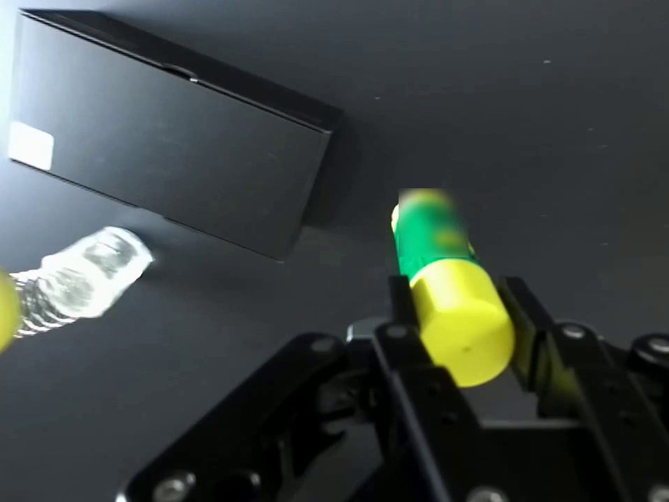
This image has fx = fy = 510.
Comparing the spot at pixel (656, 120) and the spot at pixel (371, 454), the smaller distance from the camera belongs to the spot at pixel (656, 120).
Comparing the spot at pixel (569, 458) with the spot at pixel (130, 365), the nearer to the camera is the spot at pixel (569, 458).
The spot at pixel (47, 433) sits 58.8 cm from the camera.
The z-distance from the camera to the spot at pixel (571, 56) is 35.0 cm.
